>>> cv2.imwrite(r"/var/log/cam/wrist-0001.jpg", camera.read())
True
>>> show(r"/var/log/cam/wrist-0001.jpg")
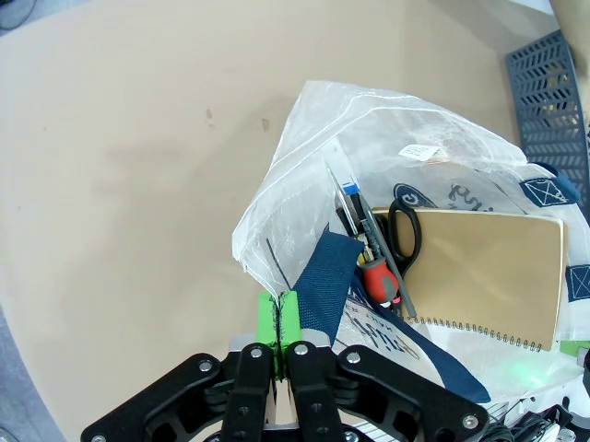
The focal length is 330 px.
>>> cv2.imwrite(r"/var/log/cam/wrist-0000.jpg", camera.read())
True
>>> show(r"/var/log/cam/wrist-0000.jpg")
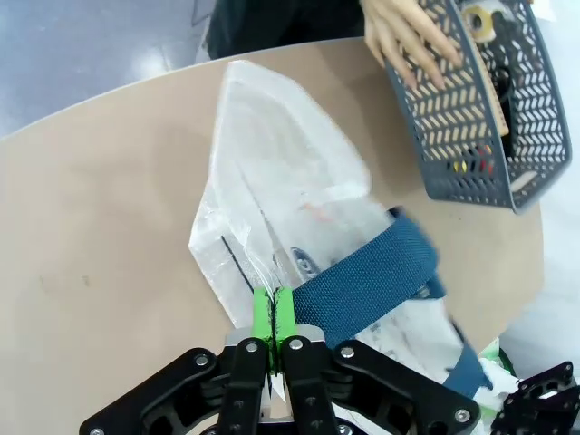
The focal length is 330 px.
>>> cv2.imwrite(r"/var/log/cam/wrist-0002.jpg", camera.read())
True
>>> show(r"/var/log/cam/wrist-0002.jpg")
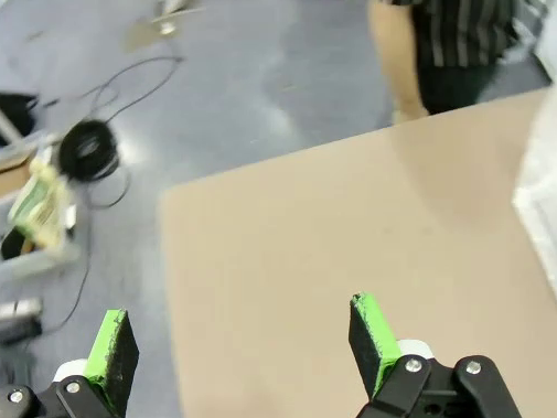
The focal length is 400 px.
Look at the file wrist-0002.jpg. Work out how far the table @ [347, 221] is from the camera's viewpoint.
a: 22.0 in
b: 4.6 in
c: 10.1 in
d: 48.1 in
a
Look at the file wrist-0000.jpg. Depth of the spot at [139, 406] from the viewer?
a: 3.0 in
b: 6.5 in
a
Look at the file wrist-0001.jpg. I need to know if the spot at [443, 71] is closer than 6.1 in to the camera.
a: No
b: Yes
a
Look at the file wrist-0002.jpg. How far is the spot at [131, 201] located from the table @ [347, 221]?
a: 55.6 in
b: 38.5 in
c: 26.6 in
a
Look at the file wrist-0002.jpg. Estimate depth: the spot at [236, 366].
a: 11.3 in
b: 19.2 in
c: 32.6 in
b
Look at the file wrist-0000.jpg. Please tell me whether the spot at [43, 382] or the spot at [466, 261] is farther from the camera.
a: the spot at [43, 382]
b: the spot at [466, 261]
b
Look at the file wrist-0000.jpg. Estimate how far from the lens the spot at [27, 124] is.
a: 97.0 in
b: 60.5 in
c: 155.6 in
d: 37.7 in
d
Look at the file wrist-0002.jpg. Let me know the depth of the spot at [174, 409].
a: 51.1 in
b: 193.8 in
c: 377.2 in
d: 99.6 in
a
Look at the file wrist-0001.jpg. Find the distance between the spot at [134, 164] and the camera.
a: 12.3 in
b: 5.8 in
a
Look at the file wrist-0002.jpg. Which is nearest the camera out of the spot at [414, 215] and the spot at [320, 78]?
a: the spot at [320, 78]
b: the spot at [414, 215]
b
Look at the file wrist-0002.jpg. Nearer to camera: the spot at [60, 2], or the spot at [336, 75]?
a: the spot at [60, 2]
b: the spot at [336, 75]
b
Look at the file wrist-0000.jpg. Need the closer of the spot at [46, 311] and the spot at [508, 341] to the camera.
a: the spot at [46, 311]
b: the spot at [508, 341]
a
